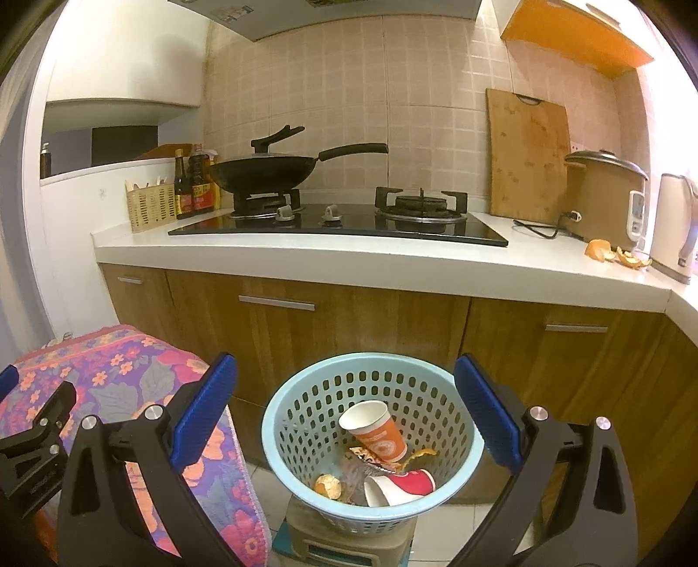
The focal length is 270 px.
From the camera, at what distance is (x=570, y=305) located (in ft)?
1.00

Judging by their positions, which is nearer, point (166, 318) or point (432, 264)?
point (432, 264)

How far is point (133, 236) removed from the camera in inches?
24.25

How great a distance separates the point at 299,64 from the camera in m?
0.75

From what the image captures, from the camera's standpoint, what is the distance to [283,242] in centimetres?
40.0

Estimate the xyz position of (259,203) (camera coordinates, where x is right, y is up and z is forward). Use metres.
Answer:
(-0.237, 0.215, 0.673)

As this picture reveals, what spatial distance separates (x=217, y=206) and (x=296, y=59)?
681 millimetres

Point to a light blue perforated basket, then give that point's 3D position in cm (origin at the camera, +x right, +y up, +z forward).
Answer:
(306, 419), at (-6.4, -20.8, 37.3)

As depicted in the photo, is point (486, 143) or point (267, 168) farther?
point (486, 143)

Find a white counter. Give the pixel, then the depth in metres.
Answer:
(393, 257), 0.339 metres

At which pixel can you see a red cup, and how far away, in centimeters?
(406, 484), 25.4 centimeters

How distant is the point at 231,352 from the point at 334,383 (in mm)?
257

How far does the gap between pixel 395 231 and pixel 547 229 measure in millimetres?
505

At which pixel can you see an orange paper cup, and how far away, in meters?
(375, 430), 0.364 meters

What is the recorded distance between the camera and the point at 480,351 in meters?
0.38

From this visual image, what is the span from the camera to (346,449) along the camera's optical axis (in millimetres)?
447

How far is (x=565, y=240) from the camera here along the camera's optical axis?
453 mm

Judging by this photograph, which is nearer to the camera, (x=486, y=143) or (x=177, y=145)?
(x=486, y=143)

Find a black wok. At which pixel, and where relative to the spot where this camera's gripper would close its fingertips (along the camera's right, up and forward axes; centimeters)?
(262, 172), offset (-20.5, 30.2, 45.5)

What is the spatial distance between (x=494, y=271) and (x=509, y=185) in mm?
584

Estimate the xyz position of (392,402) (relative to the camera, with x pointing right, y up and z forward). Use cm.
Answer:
(7.6, -20.2, 42.2)

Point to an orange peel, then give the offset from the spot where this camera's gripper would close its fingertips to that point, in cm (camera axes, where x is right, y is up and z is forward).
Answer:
[328, 486], offset (-3.4, -30.9, 23.3)

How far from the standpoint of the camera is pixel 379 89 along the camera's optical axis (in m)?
0.74
